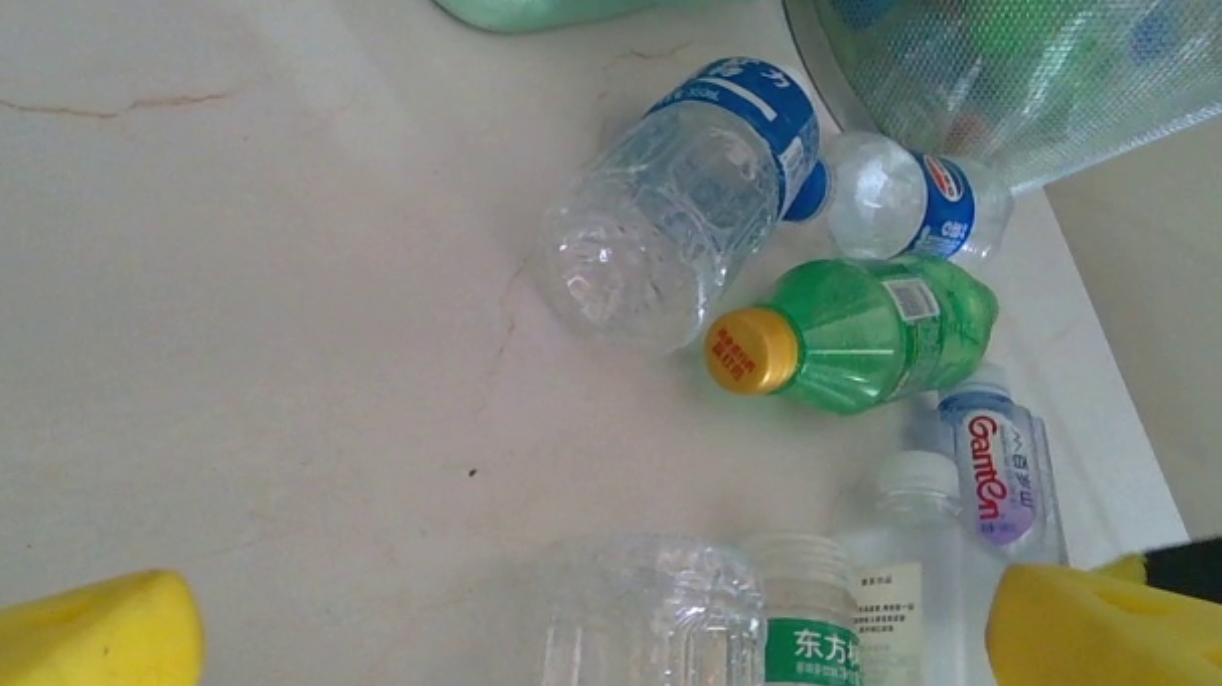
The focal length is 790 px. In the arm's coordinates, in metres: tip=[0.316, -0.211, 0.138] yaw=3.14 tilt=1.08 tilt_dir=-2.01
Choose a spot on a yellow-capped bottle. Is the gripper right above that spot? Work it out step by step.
Yellow-capped bottle: pixel (848, 328)
Spot straight below the gripper: (260, 665)
Offset right in the image ≈ 0.170 m
Offset up in the image ≈ 0.113 m
Image right, in the arm's axes = (cos(yaw), sin(yaw)) = (cos(3.14), sin(3.14)) = (-1.000, 0.002)
Image up, in the arm's axes = (-sin(yaw), cos(yaw)) = (-0.002, -1.000)
Move = offset right × image right + offset up × image up = 0.170 × (-1.000, 0.002) + 0.113 × (-0.002, -1.000) = (-0.170, -0.113) m
New position = tip + move = (0.316, -0.211) + (-0.170, -0.113) = (0.146, -0.324) m
Length of the move = √((-0.170)² + (-0.113)²) = 0.204 m
Lined up (within 0.02 m)? 0.204 ≥ 0.02, so no
